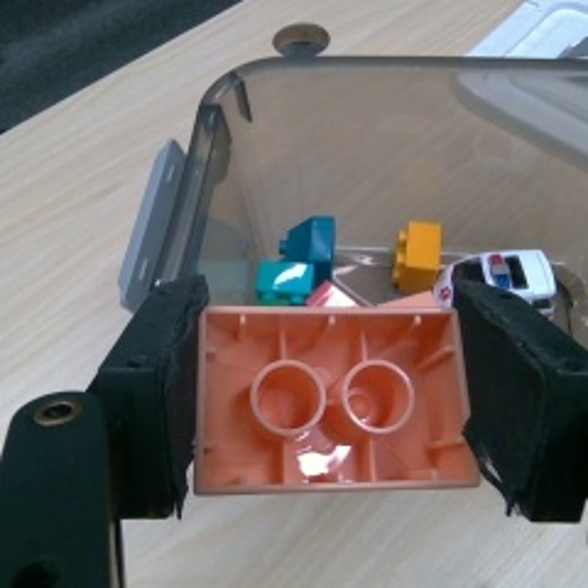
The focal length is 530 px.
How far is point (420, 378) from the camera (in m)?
0.10
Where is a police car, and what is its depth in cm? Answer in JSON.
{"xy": [513, 270], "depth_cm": 28.4}
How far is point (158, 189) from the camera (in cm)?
23.8
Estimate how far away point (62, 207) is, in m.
0.38
